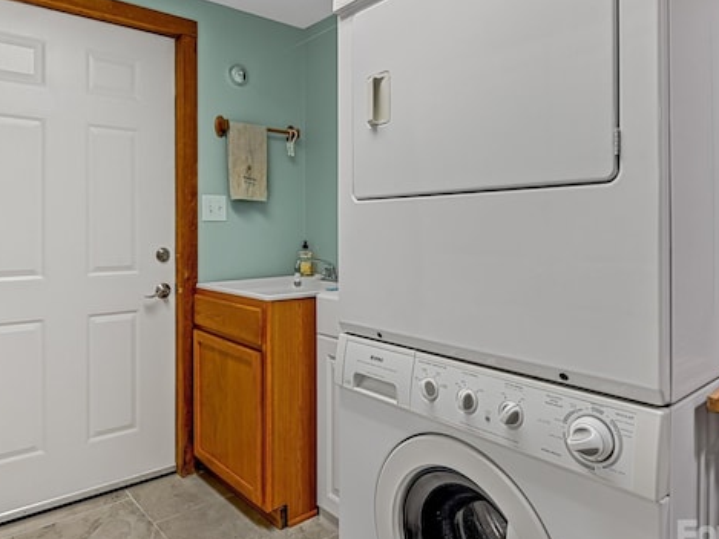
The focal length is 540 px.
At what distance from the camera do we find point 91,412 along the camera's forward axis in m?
2.31

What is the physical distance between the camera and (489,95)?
3.26 feet

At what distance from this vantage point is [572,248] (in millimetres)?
891

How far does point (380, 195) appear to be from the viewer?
1228 mm

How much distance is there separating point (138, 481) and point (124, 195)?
1286 millimetres

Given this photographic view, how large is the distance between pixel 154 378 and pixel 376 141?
1.77m

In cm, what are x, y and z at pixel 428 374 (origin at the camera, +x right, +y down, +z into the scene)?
(14, 21, 113)

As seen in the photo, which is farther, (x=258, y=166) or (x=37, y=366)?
(x=258, y=166)

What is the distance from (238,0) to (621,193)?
2.25m

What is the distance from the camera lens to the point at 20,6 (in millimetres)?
2016

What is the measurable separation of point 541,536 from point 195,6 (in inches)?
98.2

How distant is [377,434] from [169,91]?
6.29 ft

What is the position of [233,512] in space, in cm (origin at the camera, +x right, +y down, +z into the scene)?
(-51, 98, 222)

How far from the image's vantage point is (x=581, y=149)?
87 cm

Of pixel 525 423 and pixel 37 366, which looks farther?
pixel 37 366

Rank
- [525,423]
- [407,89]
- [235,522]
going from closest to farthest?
1. [525,423]
2. [407,89]
3. [235,522]

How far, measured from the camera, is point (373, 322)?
1275mm

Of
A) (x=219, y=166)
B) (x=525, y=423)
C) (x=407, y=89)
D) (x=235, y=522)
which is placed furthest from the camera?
(x=219, y=166)

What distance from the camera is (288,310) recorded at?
2.04 meters

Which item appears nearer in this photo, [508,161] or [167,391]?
[508,161]

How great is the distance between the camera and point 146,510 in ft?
7.29

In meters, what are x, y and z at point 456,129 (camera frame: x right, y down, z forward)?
(0.19, -0.28, 1.06)

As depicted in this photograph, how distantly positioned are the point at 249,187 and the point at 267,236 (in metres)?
0.29
